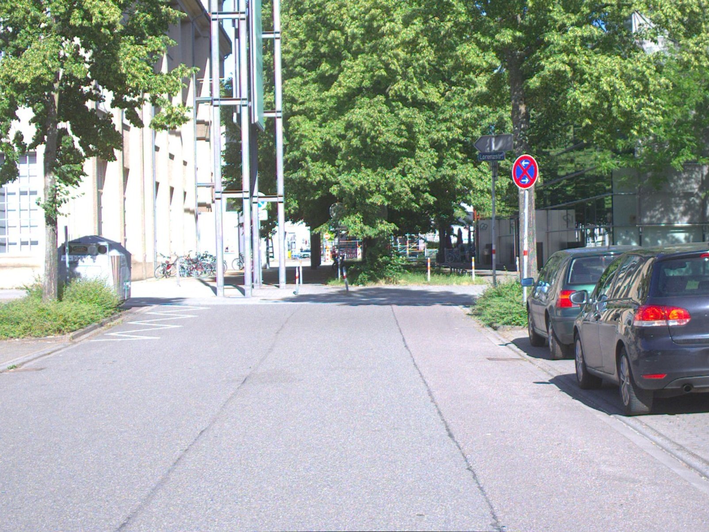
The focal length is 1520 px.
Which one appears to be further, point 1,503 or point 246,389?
point 246,389

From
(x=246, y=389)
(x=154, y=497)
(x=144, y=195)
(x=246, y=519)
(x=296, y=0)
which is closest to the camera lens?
(x=246, y=519)

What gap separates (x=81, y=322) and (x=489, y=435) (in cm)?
1558

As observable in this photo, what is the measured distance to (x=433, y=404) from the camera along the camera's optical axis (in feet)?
48.8

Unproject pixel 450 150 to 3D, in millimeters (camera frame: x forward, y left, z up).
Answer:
(52660, -3335, 3971)

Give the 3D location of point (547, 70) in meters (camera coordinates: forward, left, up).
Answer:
(28.60, -3.64, 3.67)

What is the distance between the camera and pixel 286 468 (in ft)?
34.8

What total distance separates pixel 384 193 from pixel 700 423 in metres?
36.9

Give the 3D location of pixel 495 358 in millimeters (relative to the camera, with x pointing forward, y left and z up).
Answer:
(20719, -1923, -1257)

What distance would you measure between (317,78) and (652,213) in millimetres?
12320

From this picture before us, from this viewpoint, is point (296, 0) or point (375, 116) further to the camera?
point (296, 0)

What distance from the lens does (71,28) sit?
27.5 meters

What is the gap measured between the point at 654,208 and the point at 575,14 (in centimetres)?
2569

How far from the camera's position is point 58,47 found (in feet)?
86.8

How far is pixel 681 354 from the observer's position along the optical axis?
12.8m

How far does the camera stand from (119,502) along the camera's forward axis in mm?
9153

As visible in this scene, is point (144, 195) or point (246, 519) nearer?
point (246, 519)

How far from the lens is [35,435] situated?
12.9m

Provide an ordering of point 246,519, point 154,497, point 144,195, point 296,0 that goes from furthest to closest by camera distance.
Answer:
1. point 144,195
2. point 296,0
3. point 154,497
4. point 246,519

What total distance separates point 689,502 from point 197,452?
12.9ft

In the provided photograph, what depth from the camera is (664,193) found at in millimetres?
51932

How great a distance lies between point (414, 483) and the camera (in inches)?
387

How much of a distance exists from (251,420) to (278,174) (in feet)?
133
